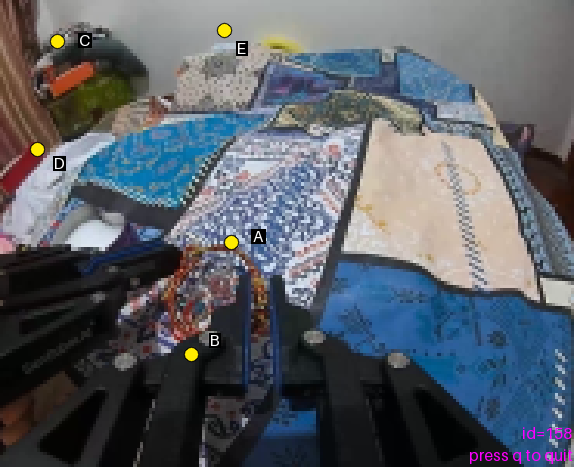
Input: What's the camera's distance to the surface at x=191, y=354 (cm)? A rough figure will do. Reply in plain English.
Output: Around 7 cm.
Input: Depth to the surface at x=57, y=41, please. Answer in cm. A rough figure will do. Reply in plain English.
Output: Maybe 88 cm.
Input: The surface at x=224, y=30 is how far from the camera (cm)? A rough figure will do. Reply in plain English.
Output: 116 cm or so.
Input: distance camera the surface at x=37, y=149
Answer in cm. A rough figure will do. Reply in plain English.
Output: Roughly 80 cm from the viewpoint.
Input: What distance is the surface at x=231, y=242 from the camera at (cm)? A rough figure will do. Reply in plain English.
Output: Close to 17 cm.
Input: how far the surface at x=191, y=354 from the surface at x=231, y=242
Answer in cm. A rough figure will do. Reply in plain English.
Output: Looks like 11 cm.
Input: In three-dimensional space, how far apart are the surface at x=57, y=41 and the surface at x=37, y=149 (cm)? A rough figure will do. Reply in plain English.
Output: They're about 85 cm apart.
